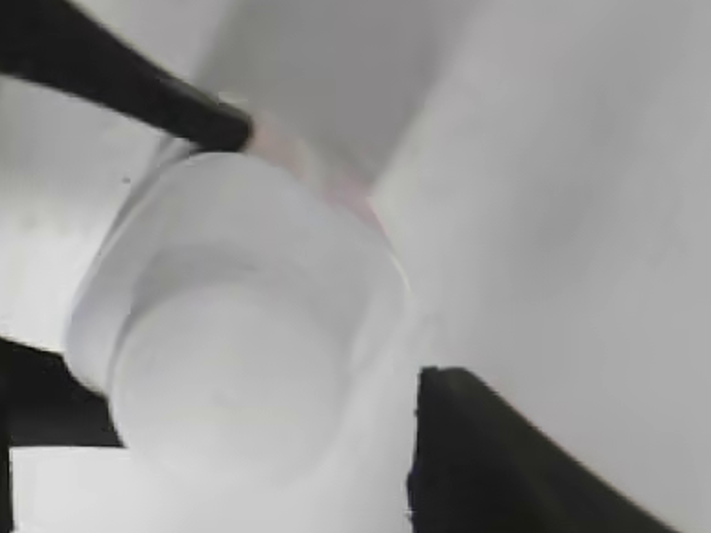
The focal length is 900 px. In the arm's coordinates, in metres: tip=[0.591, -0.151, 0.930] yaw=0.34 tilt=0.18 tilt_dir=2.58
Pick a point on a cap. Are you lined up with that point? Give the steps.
Cap: pixel (230, 357)
Where the gripper would land: (227, 370)
Gap right in the picture ≈ 0.001 m
Gap up in the picture ≈ 0.002 m
Picture right, in the arm's axes = (cos(yaw), sin(yaw)) = (cos(0.34), sin(0.34)) = (0.943, 0.333)
Picture up, in the arm's axes = (-sin(yaw), cos(yaw)) = (-0.333, 0.943)
Move = gap right × picture right + gap up × picture up = 0.001 × (0.943, 0.333) + 0.002 × (-0.333, 0.943) = (0.000, 0.002) m
New position = tip + move = (0.591, -0.151) + (0.000, 0.002) = (0.591, -0.149) m
Length of the move = √(0.000² + 0.002²) = 0.002 m
Lined up (within 0.02 m)? 0.002 < 0.02, so yes
